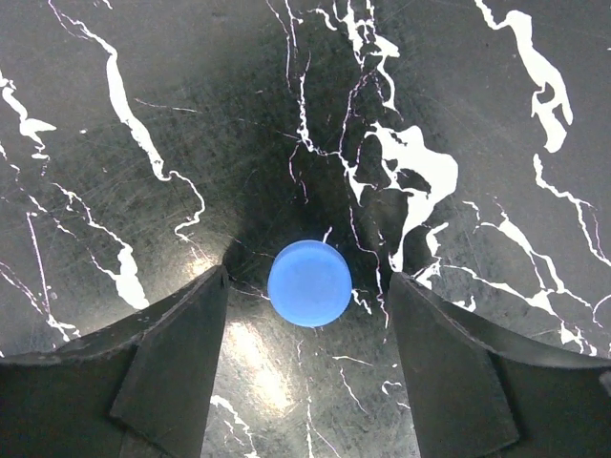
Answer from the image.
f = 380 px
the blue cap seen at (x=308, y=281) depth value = 144 millimetres
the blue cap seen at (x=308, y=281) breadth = 32 millimetres
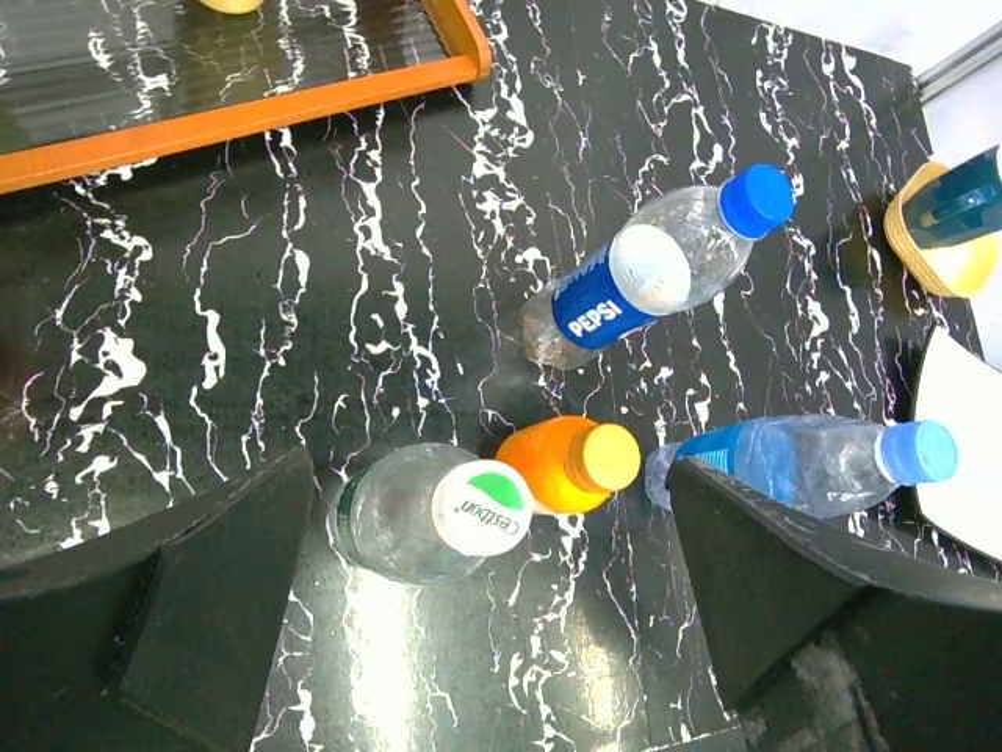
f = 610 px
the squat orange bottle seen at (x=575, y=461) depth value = 352 millimetres
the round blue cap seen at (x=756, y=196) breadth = 34 millimetres
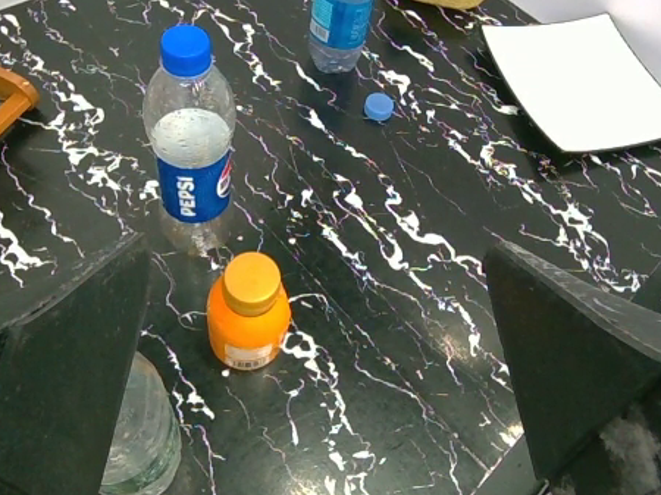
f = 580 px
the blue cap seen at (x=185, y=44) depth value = 345 millimetres
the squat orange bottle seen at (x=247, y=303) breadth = 60 millimetres
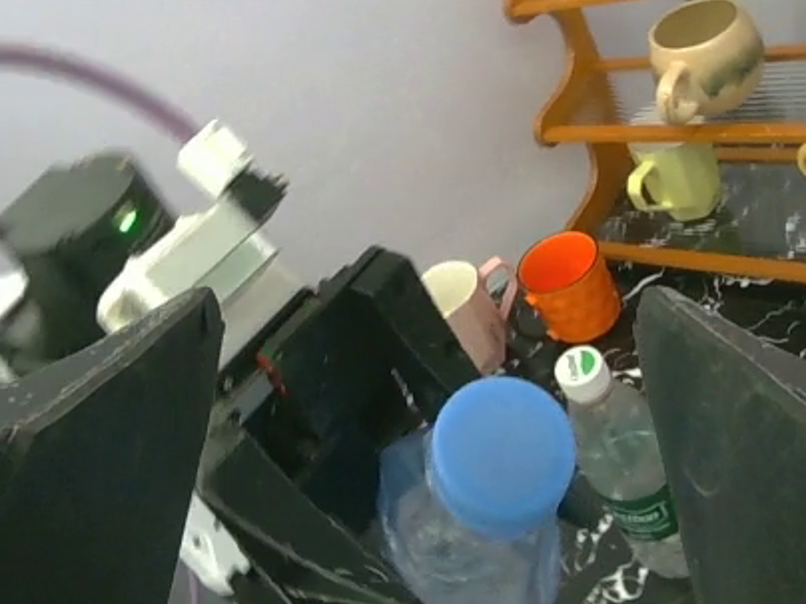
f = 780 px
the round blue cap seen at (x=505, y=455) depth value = 175 millimetres
